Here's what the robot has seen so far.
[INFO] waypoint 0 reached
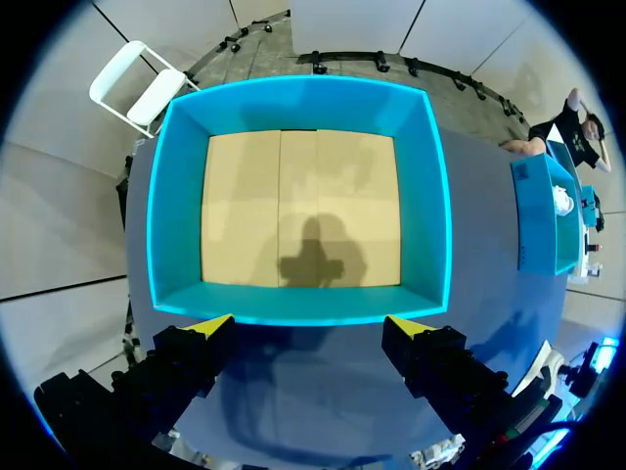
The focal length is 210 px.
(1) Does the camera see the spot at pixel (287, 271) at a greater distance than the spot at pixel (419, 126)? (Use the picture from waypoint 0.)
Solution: Yes
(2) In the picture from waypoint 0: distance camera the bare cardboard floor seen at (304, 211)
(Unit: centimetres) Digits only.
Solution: 33.9
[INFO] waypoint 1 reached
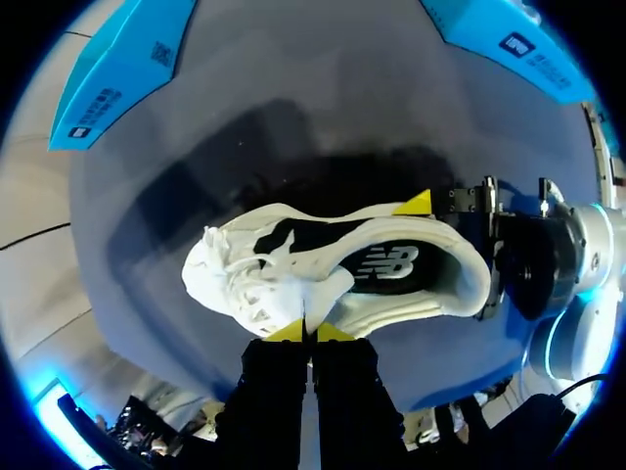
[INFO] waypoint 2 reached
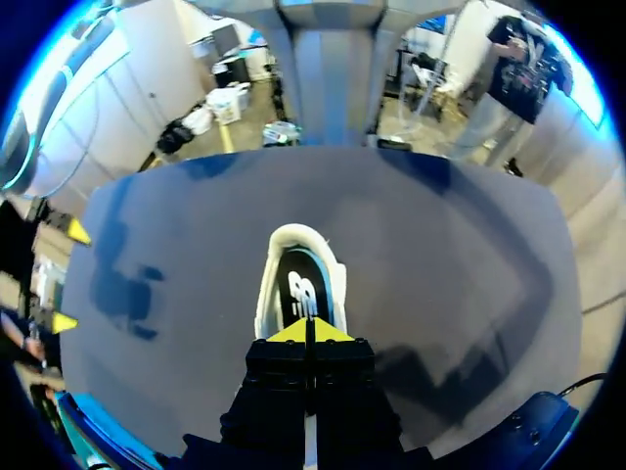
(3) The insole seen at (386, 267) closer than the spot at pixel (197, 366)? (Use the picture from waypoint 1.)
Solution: Yes
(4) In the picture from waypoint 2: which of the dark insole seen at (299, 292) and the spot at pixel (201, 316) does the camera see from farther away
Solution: spot at pixel (201, 316)
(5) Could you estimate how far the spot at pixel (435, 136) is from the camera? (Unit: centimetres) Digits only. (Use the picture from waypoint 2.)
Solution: 145.9
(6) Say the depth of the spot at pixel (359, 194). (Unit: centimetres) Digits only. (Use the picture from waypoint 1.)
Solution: 20.7
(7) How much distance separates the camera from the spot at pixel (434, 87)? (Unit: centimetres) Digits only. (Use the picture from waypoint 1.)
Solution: 16.3
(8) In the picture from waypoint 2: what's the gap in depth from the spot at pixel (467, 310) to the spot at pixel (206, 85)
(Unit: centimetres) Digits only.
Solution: 162.4
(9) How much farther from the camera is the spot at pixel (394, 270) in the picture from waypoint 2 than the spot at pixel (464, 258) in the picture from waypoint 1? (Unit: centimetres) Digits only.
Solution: 15.9
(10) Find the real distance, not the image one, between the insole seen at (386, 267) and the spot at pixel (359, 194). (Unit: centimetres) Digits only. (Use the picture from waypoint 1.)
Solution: 8.0
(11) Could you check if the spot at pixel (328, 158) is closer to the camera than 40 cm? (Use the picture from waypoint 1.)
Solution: Yes
